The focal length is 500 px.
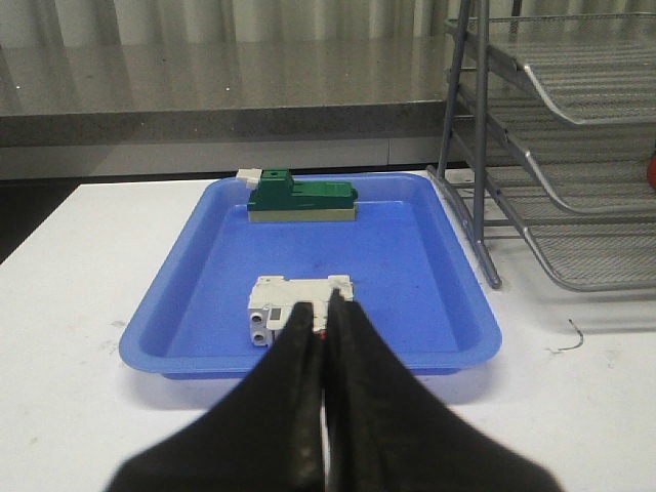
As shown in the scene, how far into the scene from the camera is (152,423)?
0.320 metres

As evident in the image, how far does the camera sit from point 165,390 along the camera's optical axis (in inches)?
13.59

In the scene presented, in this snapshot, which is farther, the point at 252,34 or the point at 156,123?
the point at 252,34

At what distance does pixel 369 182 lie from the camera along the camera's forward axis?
0.595 metres

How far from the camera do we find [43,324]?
16.29 inches

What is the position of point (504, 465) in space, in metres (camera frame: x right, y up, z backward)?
(0.021, -0.029, -0.061)

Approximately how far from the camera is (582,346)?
0.371 meters

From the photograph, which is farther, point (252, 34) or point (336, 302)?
point (252, 34)

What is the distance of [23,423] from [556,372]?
0.354 metres

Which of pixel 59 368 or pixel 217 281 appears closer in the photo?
pixel 59 368

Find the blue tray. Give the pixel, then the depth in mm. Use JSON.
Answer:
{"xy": [206, 278], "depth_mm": 461}

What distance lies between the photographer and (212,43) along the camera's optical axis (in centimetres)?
117.7

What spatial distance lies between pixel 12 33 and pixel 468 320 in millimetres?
1281

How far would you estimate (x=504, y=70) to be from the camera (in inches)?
16.40

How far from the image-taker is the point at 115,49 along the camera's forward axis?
1.133 meters

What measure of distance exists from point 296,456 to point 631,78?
501mm

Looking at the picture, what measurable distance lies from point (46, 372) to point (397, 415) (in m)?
0.370

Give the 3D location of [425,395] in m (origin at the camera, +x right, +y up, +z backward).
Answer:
(0.015, -0.027, -0.079)
